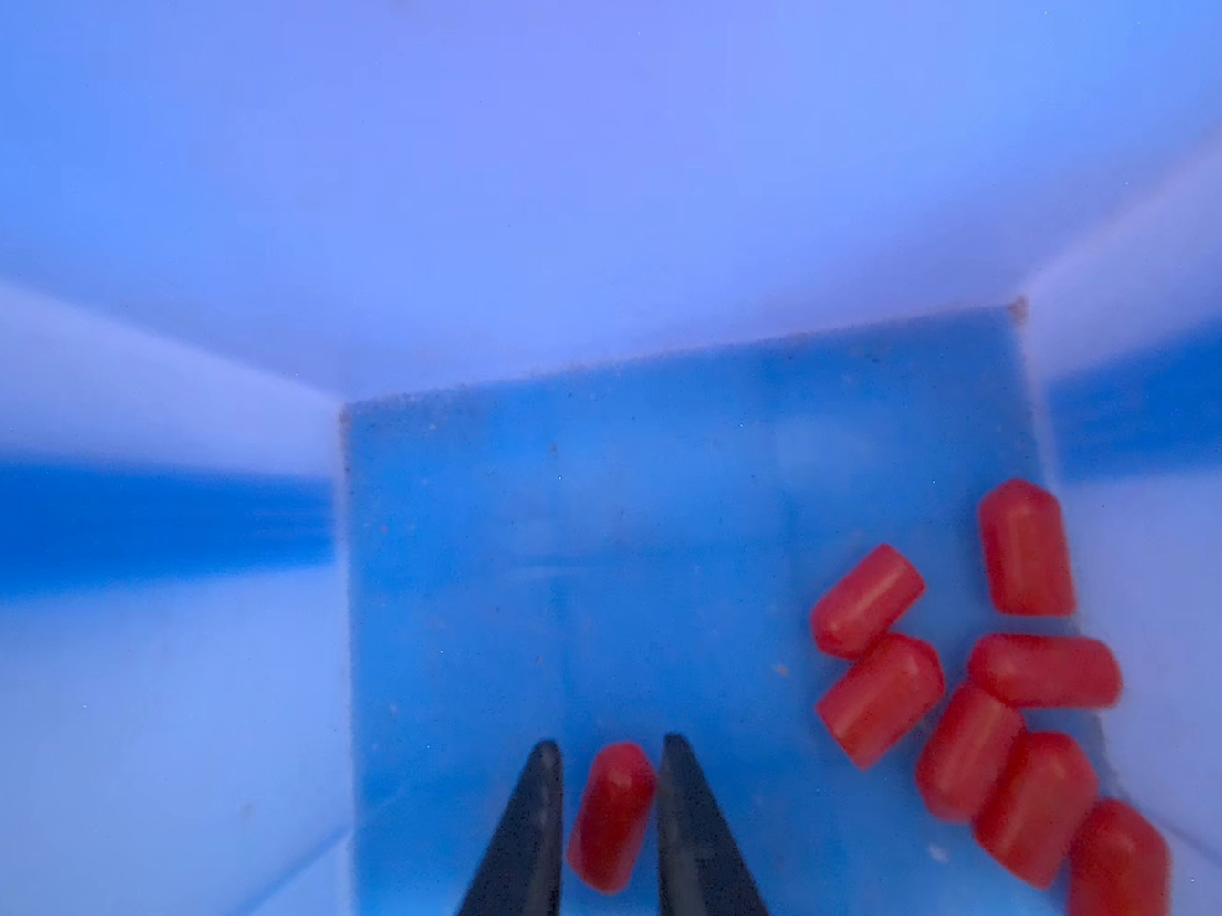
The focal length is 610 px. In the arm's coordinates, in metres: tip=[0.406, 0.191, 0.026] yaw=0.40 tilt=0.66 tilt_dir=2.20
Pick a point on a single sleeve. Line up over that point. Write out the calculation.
Single sleeve: pixel (611, 817)
Going straight down, the gripper lands at: (631, 746)
Offset right in the image ≈ -0.002 m
Offset up in the image ≈ -0.011 m
Image right, in the arm's axes = (cos(yaw), sin(yaw)) = (cos(0.40), sin(0.40)) = (0.921, 0.389)
Image up, in the arm's axes = (-sin(yaw), cos(yaw)) = (-0.389, 0.921)
Move = offset right × image right + offset up × image up = -0.002 × (0.921, 0.389) + (-0.011) × (-0.389, 0.921) = (0.002, -0.011) m
Target = tip + move = (0.406, 0.191) + (0.002, -0.011) = (0.408, 0.180) m
Distance to move = √(0.002² + (-0.011)²) = 0.011 m
Lined up already (within 0.02 m)? 0.011 < 0.02, so yes
